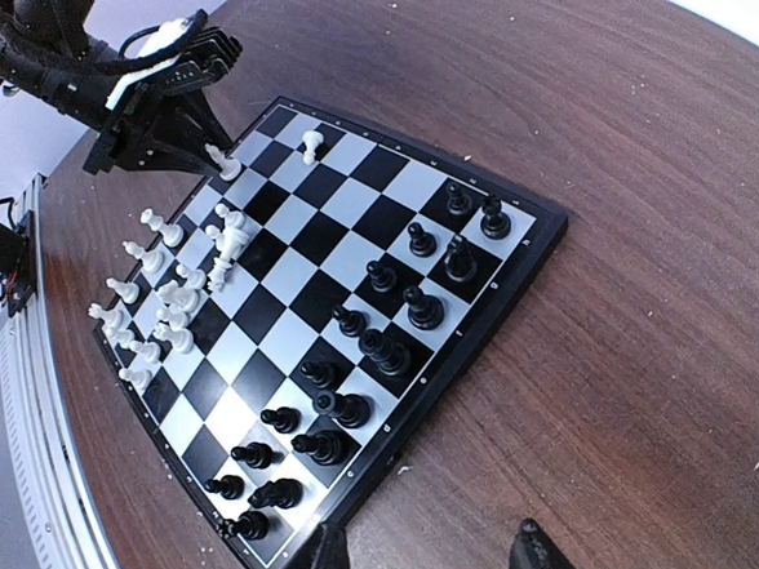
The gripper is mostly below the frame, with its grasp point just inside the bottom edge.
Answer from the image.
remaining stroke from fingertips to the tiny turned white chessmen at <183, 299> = 19.6 centimetres
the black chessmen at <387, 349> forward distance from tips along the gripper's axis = 11.9 centimetres
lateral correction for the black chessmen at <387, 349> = left
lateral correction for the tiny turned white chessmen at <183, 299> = left
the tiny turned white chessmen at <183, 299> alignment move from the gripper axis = left by 17.0 centimetres and down by 2.1 centimetres
